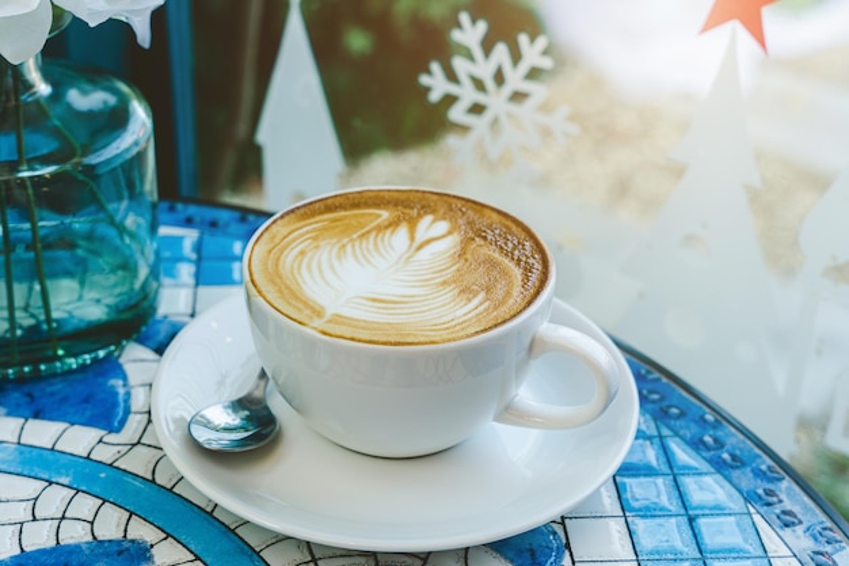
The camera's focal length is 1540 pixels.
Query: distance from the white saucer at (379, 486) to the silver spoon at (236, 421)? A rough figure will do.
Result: Approximately 5 cm.
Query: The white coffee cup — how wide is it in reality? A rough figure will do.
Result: Approximately 9 cm.
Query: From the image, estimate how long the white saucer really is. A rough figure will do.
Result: Approximately 15 cm.
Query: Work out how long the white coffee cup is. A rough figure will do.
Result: Approximately 13 cm.
